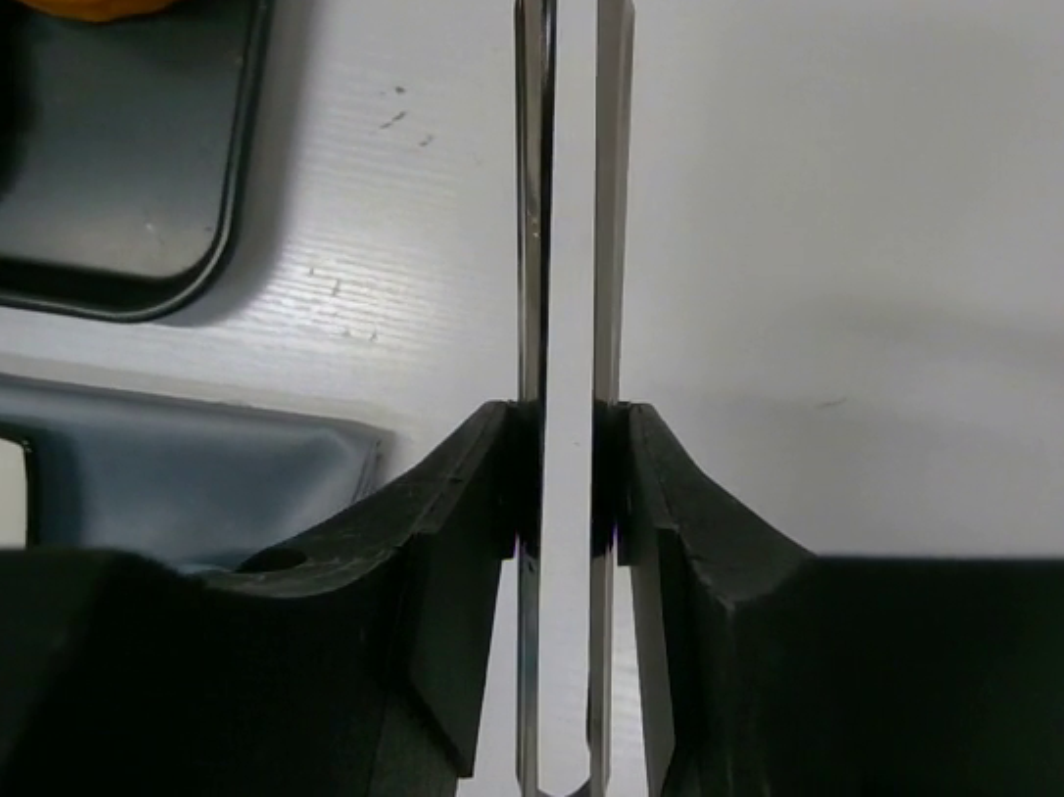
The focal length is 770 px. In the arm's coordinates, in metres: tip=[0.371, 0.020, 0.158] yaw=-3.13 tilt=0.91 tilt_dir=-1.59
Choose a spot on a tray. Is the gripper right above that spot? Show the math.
Tray: pixel (98, 171)
Going straight down, the gripper lands at: (572, 387)
Offset right in the image ~ -0.177 m
Offset up in the image ~ 0.080 m
Image right, in the arm's axes = (cos(yaw), sin(yaw)) = (cos(-3.13), sin(-3.13)) = (-1.000, -0.012)
Image up, in the arm's axes = (-sin(yaw), cos(yaw)) = (0.012, -1.000)
Move = offset right * image right + offset up * image up = -0.177 * (-1.000, -0.012) + 0.080 * (0.012, -1.000) = (0.178, -0.078) m
Goal = tip + move = (0.371, 0.020) + (0.178, -0.078) = (0.549, -0.058) m
Length of the move = sqrt(0.178**2 + (-0.078)**2) = 0.194 m
Lined up (within 0.02 m)? 0.194 >= 0.02, so no
